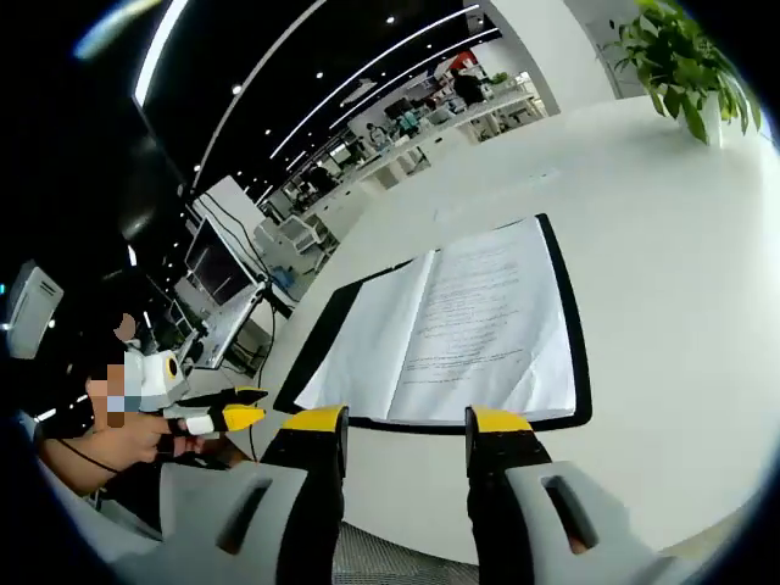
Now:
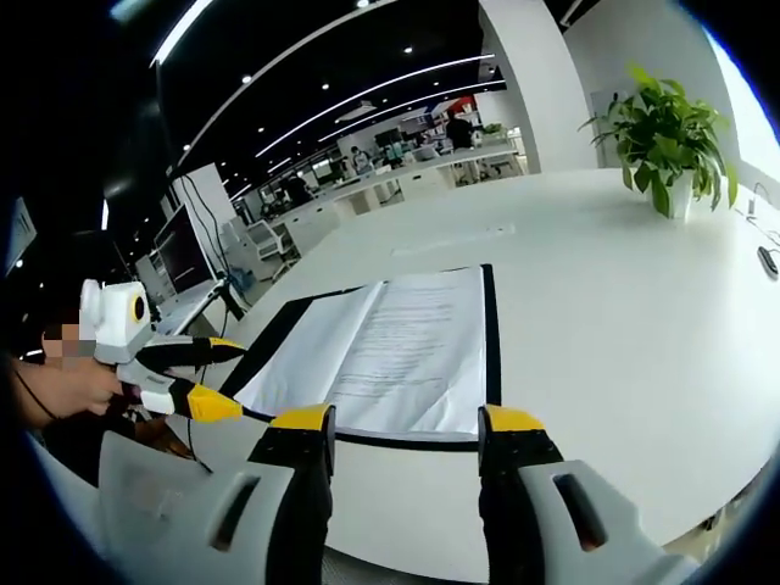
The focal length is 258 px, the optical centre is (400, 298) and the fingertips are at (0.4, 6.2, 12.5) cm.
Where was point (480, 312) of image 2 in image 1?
[548, 267]
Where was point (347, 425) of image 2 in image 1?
[426, 417]
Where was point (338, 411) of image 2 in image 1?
[411, 403]
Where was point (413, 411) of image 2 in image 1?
[497, 391]
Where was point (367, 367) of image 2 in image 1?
[437, 348]
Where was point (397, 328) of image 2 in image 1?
[462, 299]
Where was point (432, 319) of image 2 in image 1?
[497, 284]
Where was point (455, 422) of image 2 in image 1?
[546, 398]
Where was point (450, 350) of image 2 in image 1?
[525, 315]
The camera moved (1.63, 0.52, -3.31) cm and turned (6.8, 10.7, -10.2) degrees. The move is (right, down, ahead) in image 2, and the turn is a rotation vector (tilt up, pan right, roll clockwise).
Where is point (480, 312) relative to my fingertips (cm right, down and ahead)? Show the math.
In image 1: (548, 267)
Lens distortion: too large to triangulate
Estimated depth ~ 32.8 cm
Right of the camera ~ 10.6 cm
Down from the camera ~ 1.9 cm
From the fingertips = (right, down, depth) - fingertips = (10.6, 1.9, 32.8) - (0.4, 6.2, 12.5) = (10.2, -4.3, 20.3) cm
Is that point where the fingertips would close? no
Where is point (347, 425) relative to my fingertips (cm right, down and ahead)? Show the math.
In image 1: (426, 417)
Lens distortion: too large to triangulate
Estimated depth ~ 24.4 cm
Right of the camera ~ -5.5 cm
Down from the camera ~ 13.5 cm
From the fingertips = (right, down, depth) - fingertips = (-5.5, 13.5, 24.4) - (0.4, 6.2, 12.5) = (-5.9, 7.3, 11.9) cm
Is that point where the fingertips would close? no
